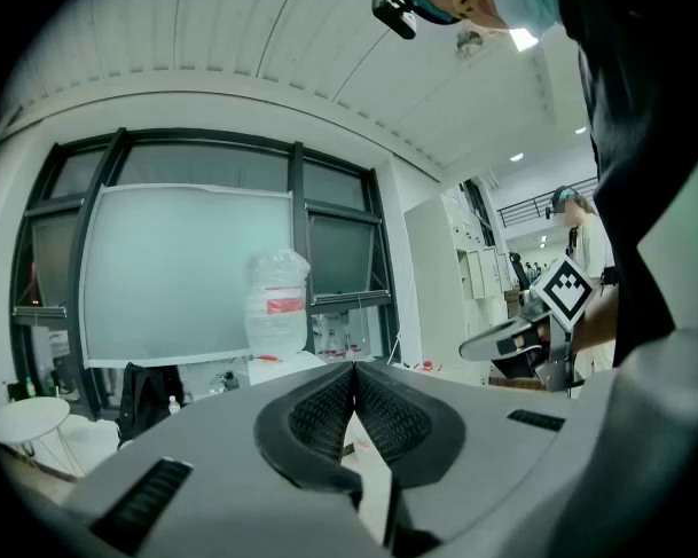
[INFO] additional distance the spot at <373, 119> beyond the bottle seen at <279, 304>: 87 cm
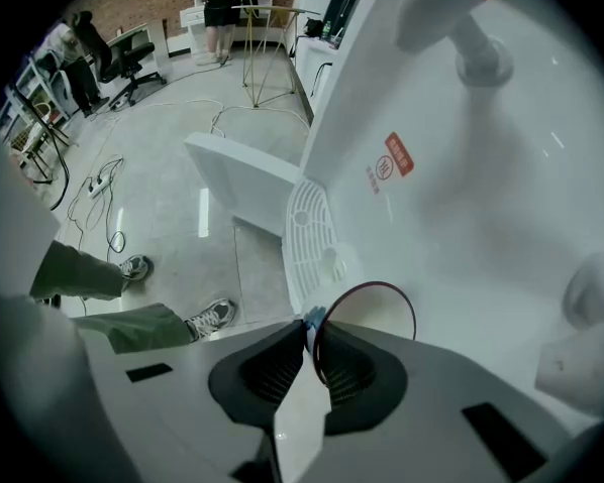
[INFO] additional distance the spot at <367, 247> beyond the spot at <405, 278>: 5 cm
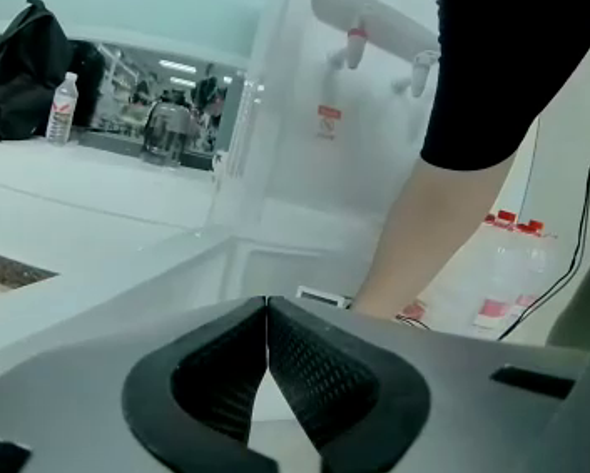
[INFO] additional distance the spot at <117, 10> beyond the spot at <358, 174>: 17 cm
